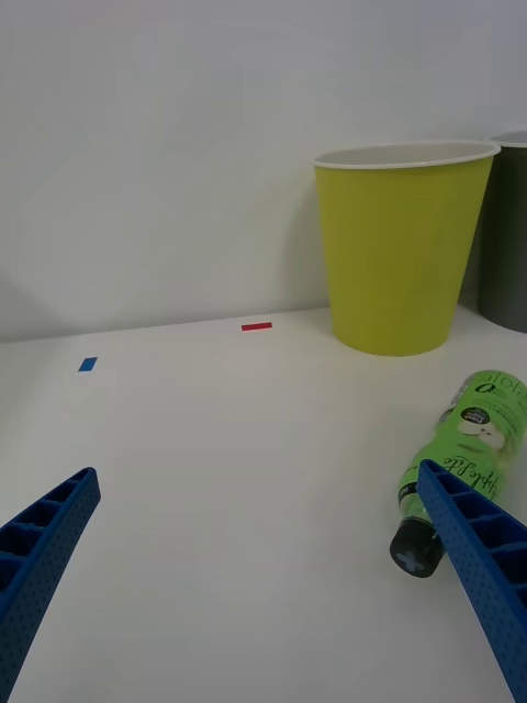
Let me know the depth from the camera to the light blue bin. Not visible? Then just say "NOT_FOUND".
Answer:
NOT_FOUND
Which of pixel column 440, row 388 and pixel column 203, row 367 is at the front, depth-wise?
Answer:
pixel column 440, row 388
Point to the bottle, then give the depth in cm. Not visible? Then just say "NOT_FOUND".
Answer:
column 467, row 467, 30.2 cm
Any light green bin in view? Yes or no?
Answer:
yes
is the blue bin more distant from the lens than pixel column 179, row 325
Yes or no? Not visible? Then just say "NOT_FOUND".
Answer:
NOT_FOUND
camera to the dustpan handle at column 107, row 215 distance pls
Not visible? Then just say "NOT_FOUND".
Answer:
NOT_FOUND
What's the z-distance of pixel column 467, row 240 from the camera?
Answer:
49.6 cm
